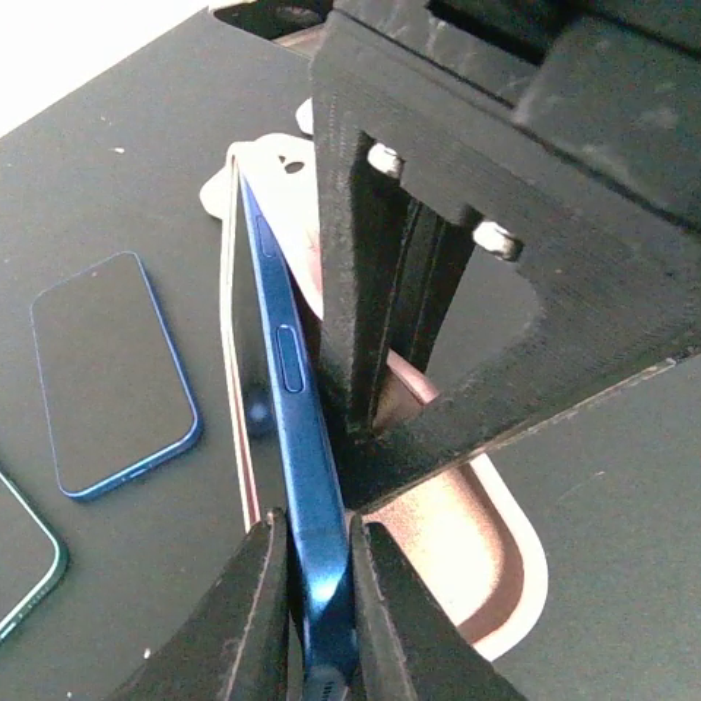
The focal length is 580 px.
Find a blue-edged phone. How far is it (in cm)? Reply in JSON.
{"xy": [120, 408], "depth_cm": 27.8}
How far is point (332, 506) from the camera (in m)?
0.088
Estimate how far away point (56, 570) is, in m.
0.236
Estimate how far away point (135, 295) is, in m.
0.323
